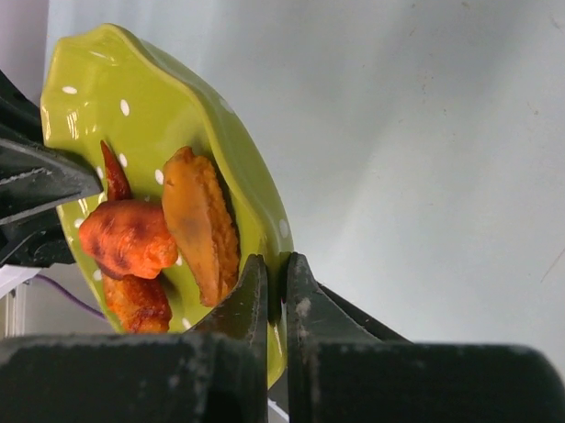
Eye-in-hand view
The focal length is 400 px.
Please report the distance between the lens and the surface at <454, 95>. In m, please.
=> roughly 0.274 m
From where this photo was taken, how far away is the surface at <214, 190> in m?
=> roughly 0.148 m
How far is the surface at <461, 64> from me, looking through this camera in m?
=> roughly 0.268 m
Distance from camera to the surface at <83, 97>: does it exceed 0.09 m?
=> yes
